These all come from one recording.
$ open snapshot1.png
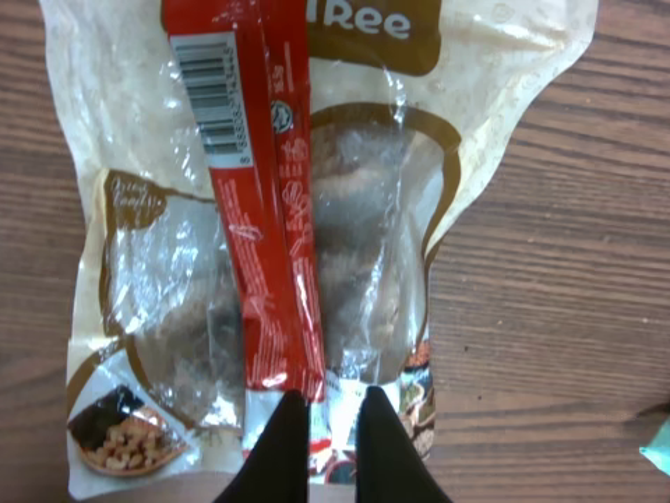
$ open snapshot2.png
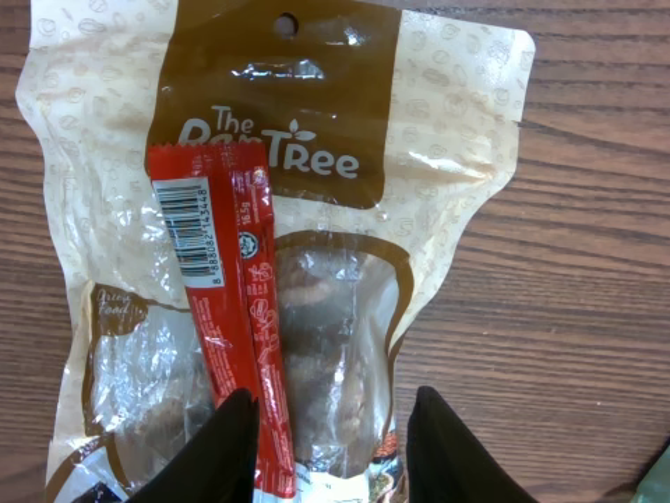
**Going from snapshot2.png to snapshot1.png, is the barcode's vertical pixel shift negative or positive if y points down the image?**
Negative.

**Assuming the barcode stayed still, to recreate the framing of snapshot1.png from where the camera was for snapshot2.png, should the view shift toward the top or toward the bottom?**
Toward the bottom.

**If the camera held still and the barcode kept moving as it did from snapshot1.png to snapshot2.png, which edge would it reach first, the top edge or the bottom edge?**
The bottom edge.

